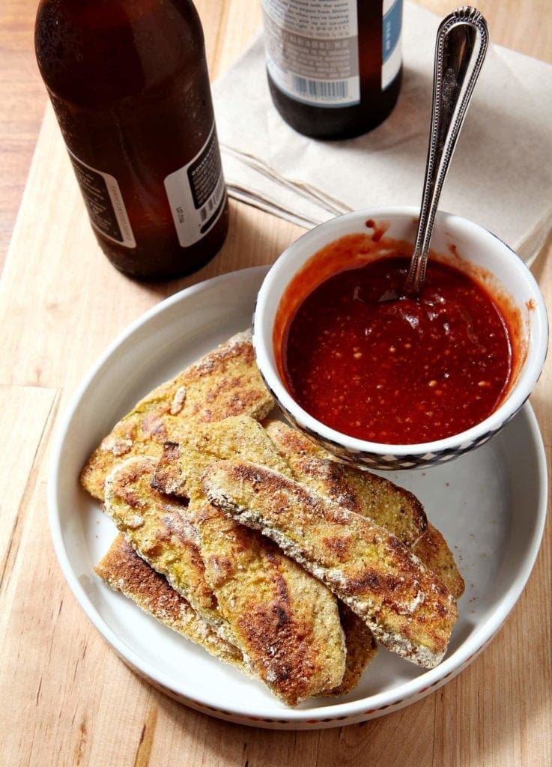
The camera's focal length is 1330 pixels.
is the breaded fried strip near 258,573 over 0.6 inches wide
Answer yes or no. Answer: yes
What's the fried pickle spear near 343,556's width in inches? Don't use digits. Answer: one inch
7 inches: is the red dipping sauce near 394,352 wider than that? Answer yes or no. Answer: no
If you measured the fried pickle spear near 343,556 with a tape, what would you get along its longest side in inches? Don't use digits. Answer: four inches
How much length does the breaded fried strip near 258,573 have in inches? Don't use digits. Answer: four inches
